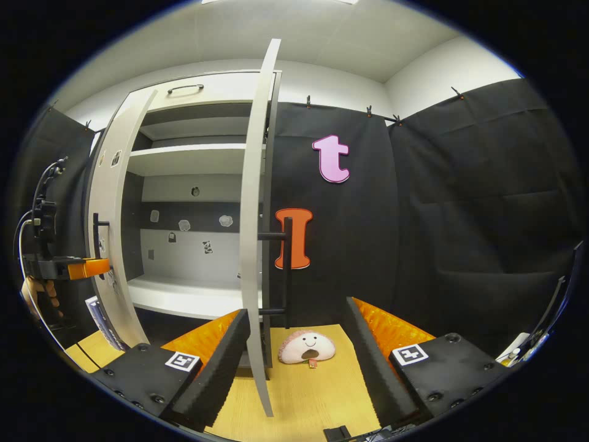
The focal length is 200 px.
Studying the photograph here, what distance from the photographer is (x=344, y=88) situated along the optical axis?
4.342 ft

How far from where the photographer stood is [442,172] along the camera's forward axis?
70.3 centimetres

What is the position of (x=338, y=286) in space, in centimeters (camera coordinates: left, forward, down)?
(-20.2, 82.8, 33.5)

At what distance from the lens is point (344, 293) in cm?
82.9

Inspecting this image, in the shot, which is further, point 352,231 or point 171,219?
point 352,231

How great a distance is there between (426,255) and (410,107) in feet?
4.530

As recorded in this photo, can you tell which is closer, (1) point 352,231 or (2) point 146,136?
(2) point 146,136

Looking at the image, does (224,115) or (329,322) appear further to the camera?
(329,322)

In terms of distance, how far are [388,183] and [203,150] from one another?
85.2 centimetres

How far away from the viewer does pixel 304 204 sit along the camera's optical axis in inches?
32.61

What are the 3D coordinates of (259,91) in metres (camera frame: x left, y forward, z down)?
(0.035, 0.159, -0.152)

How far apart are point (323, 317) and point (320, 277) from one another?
230mm

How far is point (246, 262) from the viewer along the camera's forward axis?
0.156 m

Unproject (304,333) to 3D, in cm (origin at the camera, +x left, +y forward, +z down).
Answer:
(-3.4, 57.7, 44.1)

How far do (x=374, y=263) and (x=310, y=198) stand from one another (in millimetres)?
456

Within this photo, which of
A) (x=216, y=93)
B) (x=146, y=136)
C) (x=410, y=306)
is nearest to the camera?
(x=216, y=93)

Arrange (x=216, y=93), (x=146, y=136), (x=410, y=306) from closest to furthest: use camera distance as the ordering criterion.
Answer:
(x=216, y=93)
(x=146, y=136)
(x=410, y=306)

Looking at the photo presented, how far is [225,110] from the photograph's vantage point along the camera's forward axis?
450 mm

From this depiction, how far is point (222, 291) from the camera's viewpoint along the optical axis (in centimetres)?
57.3

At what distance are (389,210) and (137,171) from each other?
3.623 ft

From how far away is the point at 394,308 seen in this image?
871 mm

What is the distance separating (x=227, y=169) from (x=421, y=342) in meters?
0.654

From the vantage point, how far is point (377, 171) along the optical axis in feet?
2.936
